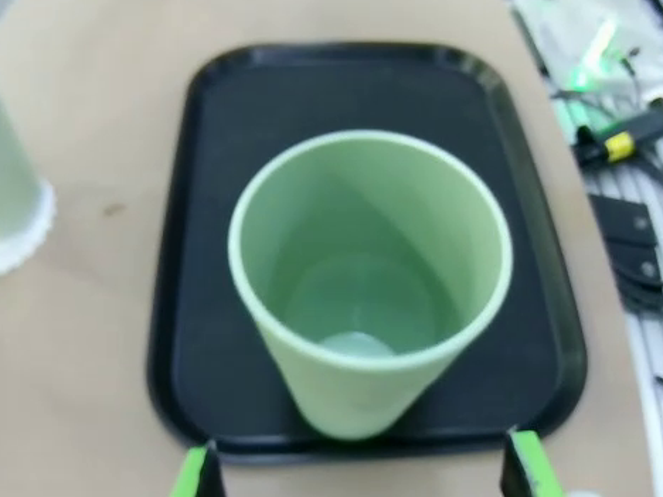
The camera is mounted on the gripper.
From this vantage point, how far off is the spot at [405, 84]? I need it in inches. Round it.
The depth is 16 in.
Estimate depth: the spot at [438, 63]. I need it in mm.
Its depth is about 431 mm.
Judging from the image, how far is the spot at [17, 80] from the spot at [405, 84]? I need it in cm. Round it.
I'd say 38 cm.
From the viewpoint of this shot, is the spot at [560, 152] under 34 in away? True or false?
true
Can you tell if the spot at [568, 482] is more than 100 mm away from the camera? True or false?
true
